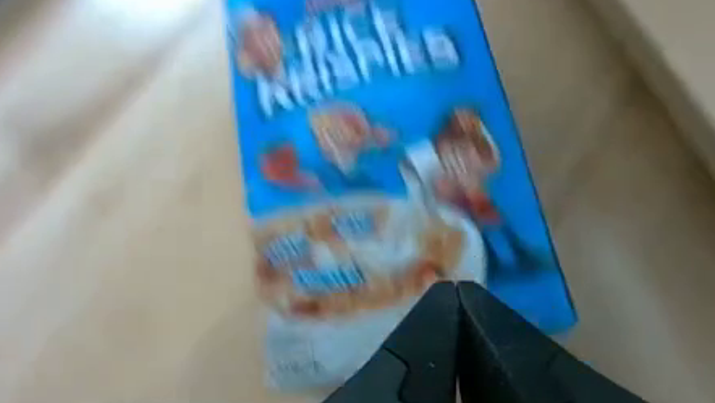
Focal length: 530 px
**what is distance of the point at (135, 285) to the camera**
The depth is 18.4 cm.

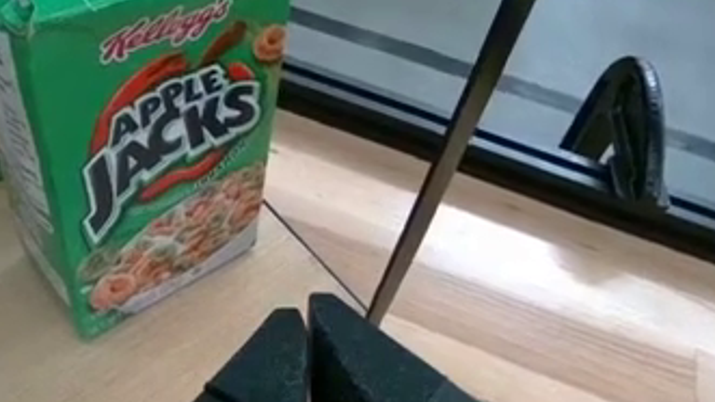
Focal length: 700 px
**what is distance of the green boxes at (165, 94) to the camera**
The depth is 16.6 cm.

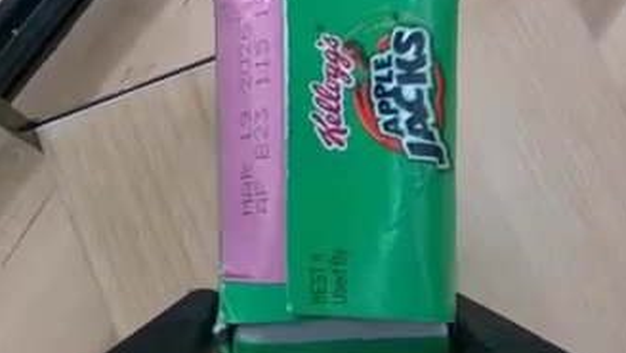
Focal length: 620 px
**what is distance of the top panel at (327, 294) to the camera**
The depth is 8.4 cm.

